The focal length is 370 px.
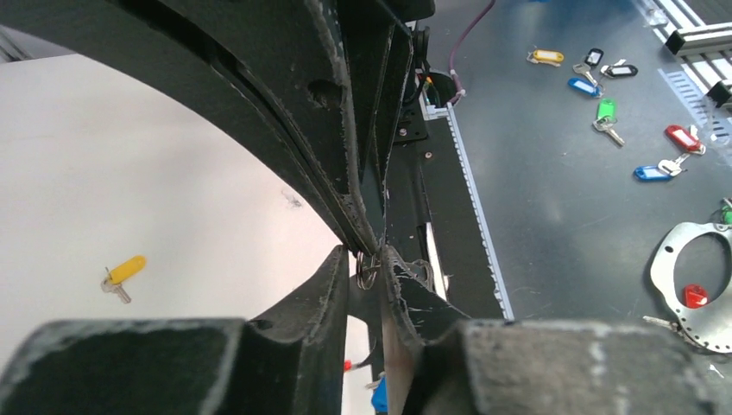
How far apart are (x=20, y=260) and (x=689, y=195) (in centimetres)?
89.2

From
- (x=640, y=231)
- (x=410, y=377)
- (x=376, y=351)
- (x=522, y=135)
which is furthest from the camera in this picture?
(x=522, y=135)

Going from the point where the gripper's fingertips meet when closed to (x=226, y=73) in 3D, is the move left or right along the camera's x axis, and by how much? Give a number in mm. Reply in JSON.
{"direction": "left", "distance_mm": 27}

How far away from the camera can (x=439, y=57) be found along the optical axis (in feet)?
2.096

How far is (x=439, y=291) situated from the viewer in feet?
1.416

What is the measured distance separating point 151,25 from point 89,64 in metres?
0.870

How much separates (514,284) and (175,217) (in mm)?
457

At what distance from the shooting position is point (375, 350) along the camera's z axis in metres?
0.414

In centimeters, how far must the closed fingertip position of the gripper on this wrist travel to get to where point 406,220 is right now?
33.8

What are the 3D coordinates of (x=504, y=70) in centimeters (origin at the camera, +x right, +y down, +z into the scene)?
(22.6, -22.9, 61.1)

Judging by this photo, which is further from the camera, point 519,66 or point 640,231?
point 519,66

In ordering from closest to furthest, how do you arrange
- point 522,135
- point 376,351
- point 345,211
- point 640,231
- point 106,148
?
point 345,211 < point 376,351 < point 640,231 < point 522,135 < point 106,148

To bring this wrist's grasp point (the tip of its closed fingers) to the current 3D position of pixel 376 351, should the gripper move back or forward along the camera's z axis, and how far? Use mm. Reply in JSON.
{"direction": "forward", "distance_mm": 264}

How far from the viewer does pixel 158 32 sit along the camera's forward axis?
0.204 feet

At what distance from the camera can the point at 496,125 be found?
1.808ft

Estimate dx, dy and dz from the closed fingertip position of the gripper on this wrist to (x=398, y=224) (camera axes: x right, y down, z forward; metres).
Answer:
(0.041, 0.002, 0.333)

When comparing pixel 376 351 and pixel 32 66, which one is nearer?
pixel 376 351

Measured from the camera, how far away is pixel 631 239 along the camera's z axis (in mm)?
444

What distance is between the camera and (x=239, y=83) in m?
0.078

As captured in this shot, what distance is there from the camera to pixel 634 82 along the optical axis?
573 millimetres

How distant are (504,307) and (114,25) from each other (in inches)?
16.92

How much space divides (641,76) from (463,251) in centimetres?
42.6

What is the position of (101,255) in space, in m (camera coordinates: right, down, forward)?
(-0.362, 0.063, 0.500)

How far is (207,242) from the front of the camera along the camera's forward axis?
1.631 ft

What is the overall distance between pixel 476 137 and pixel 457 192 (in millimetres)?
102

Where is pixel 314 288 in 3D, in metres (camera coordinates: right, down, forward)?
(-0.014, 0.021, 0.099)
